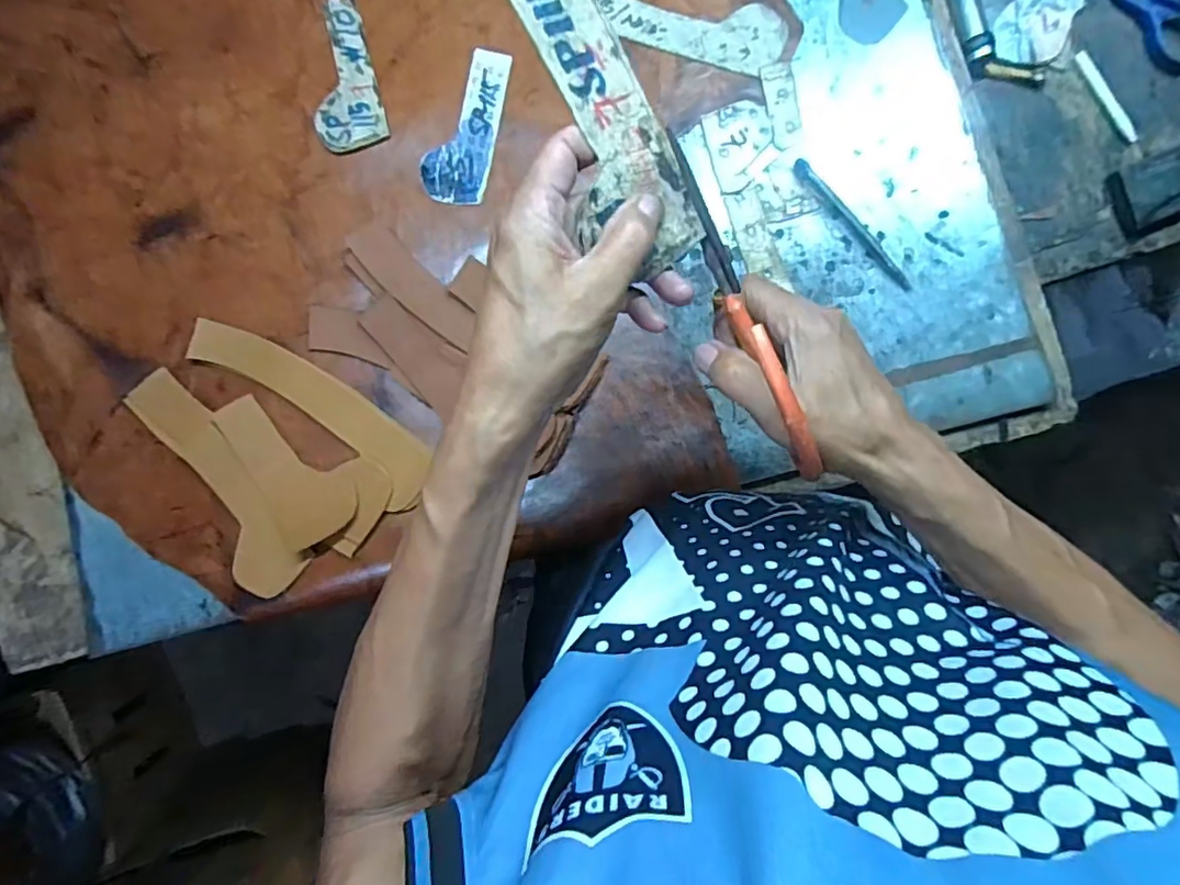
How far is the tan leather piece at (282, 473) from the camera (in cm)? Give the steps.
Edges: (245, 395), (331, 538)
Real size parallel to the image plane ≈ 12.8 cm
Size in pixels = √((331 − 245)² + (538 − 395)²) = 167 px
Focal length ≈ 630 px
Depth = focal length × real size / size in pixels = 630 × 12.8 / 167 = 48.3 cm
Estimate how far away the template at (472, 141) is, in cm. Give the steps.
Edges: (483, 48), (444, 204)
Real size parallel to the image plane ≈ 12.7 cm
Size in pixels = √((483 − 444)² + (204 − 48)²) = 161 px
Depth = focal length × real size / size in pixels = 630 × 12.7 / 161 = 49.7 cm
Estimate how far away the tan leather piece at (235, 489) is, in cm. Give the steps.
Edges: (145, 379), (285, 591)
Real size parallel to the image plane ≈ 19.5 cm
Size in pixels = √((285 − 145)² + (591 − 379)²) = 254 px
Depth = focal length × real size / size in pixels = 630 × 19.5 / 254 = 48.4 cm
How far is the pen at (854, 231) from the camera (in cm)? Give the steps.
Edges: (795, 161), (910, 289)
Real size parallel to the image plane ≈ 13.5 cm
Size in pixels = √((910 − 795)² + (289 − 161)²) = 172 px
Depth = focal length × real size / size in pixels = 630 × 13.5 / 172 = 49.4 cm
